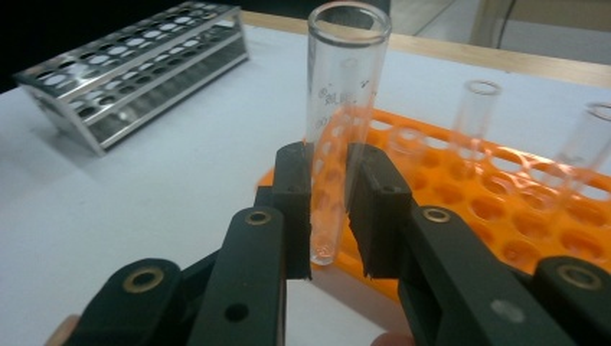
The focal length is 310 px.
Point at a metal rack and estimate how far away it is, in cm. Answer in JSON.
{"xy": [107, 85], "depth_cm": 32.3}
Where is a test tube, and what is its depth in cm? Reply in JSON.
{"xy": [346, 90], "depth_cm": 6.7}
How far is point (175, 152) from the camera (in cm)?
32.4
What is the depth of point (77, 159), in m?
0.333
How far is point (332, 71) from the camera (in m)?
0.065
